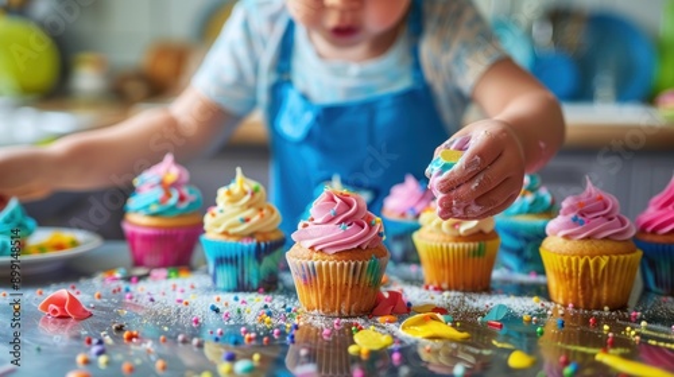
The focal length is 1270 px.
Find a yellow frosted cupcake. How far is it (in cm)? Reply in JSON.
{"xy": [591, 252], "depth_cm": 90.5}
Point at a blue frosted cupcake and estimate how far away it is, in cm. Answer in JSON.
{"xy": [243, 237], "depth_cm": 95.8}
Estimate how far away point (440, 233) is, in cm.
96.7
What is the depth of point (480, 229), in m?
0.961
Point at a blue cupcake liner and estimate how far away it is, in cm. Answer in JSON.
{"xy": [243, 264], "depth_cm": 94.5}
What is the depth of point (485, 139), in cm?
81.9
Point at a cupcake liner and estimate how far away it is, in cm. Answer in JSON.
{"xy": [337, 284], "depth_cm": 87.8}
